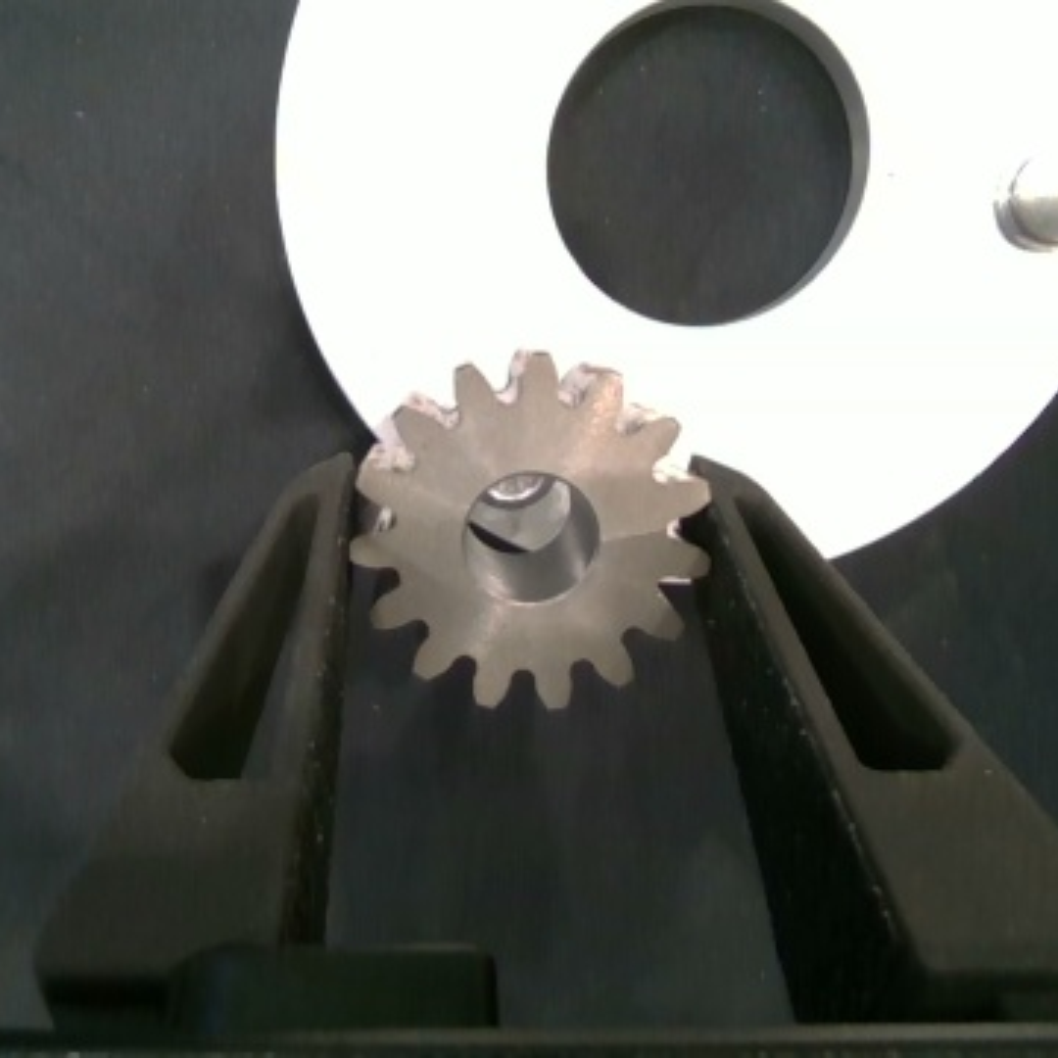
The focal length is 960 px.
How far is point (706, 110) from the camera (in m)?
0.154
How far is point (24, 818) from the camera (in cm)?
19.1
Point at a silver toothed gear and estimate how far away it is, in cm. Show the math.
Position in the image: (556, 468)
Opposite edges: (524, 667), (537, 353)
Span in the image = √((537 − 524)² + (667 − 353)²) = 314 px
Actual span ≈ 3.6 cm
Distance from the camera = focal length × actual span ÷ span in the image = 960 × 3.6 ÷ 314 = 11.0 cm
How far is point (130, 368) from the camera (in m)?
0.170
